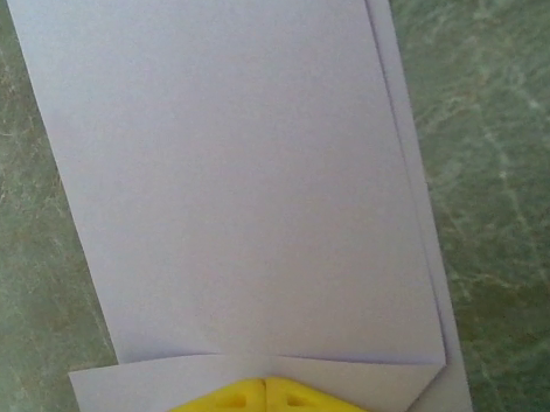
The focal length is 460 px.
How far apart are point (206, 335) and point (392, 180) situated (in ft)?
0.189

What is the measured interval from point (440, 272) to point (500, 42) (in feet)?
0.100

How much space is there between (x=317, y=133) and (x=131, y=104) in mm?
49

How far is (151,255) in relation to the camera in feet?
0.354

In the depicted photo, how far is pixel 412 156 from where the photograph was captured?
6.4cm

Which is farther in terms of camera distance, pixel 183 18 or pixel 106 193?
pixel 106 193

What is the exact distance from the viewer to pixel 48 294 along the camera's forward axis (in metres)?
0.154

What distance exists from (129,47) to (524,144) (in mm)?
79

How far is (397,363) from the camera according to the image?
0.232ft

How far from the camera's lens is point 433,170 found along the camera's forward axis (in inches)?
2.45

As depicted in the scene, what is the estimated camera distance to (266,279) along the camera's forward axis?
0.280ft

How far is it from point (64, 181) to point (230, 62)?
0.073 metres

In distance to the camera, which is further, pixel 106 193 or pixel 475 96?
pixel 106 193

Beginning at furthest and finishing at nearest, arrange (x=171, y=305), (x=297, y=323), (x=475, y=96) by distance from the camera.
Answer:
(x=171, y=305)
(x=297, y=323)
(x=475, y=96)

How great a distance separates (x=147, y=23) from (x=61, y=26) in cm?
3.5

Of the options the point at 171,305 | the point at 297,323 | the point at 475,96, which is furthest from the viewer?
the point at 171,305

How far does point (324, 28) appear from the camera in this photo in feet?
0.224

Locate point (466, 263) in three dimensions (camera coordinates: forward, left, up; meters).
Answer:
(0.062, -0.026, -0.008)

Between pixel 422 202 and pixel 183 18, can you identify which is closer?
pixel 422 202

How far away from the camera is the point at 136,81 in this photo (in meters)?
0.099

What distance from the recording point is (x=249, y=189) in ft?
0.274

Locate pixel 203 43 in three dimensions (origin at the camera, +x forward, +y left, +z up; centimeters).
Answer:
(8.4, 1.3, 2.9)

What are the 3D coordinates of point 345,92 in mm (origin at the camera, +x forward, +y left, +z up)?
(68, -10, 17)
